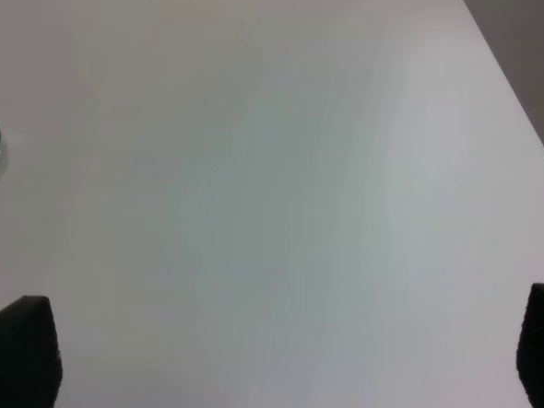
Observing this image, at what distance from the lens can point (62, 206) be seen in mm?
396

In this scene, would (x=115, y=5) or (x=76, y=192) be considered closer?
(x=76, y=192)

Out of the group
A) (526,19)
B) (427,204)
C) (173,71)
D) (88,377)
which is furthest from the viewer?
(526,19)

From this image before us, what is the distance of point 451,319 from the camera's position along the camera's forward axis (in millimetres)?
342

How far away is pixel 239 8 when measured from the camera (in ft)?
1.79

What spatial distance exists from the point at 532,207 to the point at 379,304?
0.456 ft

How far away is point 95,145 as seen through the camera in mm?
434

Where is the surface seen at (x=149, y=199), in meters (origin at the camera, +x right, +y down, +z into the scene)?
(-0.088, -0.003, 0.400)

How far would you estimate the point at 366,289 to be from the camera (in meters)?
0.35

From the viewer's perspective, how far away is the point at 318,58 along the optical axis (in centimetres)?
49.8

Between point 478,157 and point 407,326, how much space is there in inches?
6.18

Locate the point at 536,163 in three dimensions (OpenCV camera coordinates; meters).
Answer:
(0.199, -0.030, 0.420)

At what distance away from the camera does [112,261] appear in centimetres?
36.8

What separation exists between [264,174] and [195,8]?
225mm

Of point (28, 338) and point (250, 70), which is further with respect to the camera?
point (250, 70)

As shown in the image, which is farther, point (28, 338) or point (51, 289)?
point (51, 289)

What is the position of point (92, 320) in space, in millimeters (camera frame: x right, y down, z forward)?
(-109, 71, 342)

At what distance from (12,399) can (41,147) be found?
368 millimetres

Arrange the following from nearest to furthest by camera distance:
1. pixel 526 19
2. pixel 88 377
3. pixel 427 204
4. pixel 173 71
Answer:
1. pixel 88 377
2. pixel 427 204
3. pixel 173 71
4. pixel 526 19

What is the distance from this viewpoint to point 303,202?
398mm

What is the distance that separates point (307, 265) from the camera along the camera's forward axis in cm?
36.6

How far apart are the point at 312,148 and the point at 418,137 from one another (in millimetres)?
84

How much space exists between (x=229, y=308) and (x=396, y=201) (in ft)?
0.47
